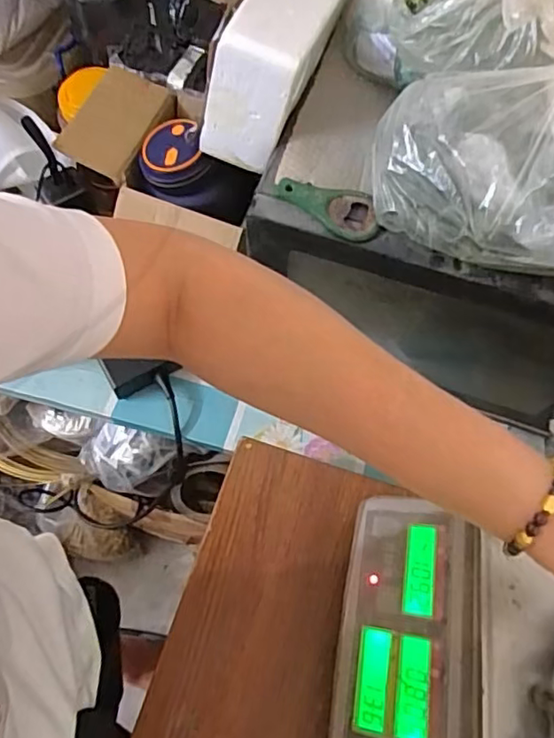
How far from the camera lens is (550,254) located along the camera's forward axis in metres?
0.414

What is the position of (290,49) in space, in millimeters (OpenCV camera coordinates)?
(10, -258, 454)

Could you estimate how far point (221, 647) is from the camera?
1.738ft

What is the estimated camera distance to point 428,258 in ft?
1.566

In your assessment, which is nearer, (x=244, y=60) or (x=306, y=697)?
(x=244, y=60)

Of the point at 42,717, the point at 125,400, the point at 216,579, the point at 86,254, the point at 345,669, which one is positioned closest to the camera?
the point at 86,254

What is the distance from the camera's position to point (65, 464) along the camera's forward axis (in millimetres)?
916

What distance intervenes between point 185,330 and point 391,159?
0.243 meters

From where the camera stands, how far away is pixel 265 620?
0.539 meters

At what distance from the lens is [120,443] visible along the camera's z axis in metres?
0.889

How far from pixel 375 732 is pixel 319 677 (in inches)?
3.19

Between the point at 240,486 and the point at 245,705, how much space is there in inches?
7.15

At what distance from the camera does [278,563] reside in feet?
1.833

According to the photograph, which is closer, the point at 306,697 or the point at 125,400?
the point at 306,697

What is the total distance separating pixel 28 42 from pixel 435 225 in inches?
23.75

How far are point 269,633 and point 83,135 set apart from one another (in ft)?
1.867

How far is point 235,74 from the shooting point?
1.566 ft

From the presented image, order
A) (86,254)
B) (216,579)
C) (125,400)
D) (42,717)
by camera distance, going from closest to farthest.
(86,254) → (42,717) → (216,579) → (125,400)

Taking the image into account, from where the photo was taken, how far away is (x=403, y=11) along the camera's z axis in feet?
1.500

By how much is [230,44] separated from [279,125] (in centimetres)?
7.9

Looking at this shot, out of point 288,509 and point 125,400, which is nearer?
point 288,509

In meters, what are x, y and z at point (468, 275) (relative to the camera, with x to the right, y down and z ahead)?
(0.153, -0.077, 0.472)

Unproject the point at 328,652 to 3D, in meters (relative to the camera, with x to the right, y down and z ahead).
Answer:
(0.043, 0.241, 0.527)
